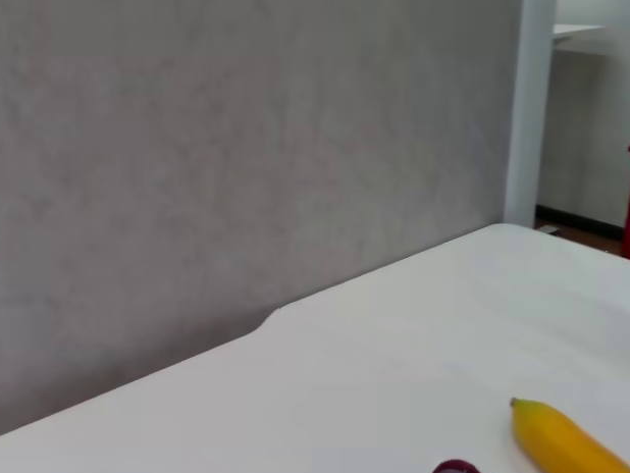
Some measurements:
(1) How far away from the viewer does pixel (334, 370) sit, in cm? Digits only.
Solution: 58
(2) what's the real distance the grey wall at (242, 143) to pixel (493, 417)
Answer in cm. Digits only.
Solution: 33
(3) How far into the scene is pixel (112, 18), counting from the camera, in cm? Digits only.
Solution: 49
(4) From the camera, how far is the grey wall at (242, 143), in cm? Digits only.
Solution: 59
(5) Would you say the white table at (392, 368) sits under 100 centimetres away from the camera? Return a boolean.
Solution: true
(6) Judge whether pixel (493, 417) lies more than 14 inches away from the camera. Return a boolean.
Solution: true
